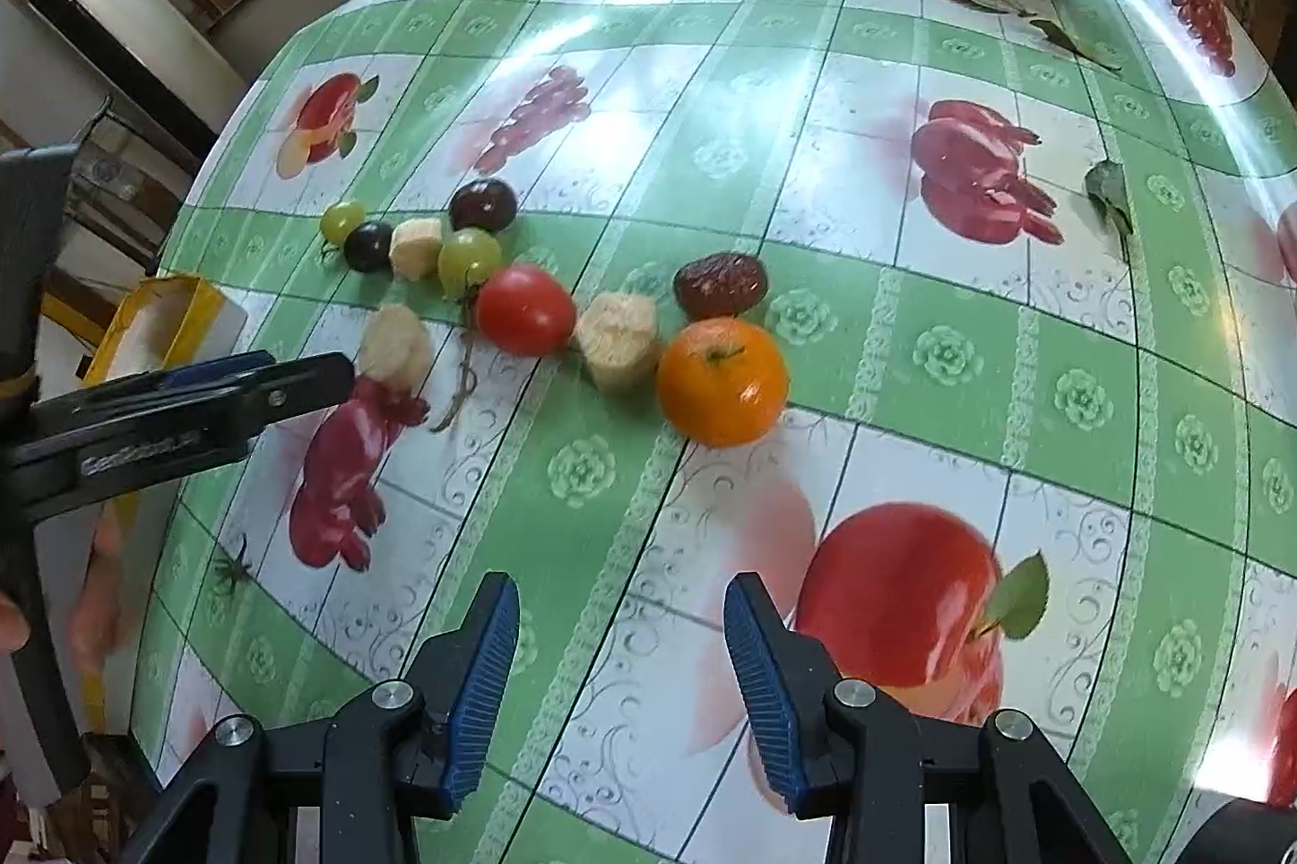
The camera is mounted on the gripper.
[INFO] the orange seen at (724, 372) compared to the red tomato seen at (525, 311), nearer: orange
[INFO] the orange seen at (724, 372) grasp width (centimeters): 3.5
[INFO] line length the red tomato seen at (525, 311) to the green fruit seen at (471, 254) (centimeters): 4.5
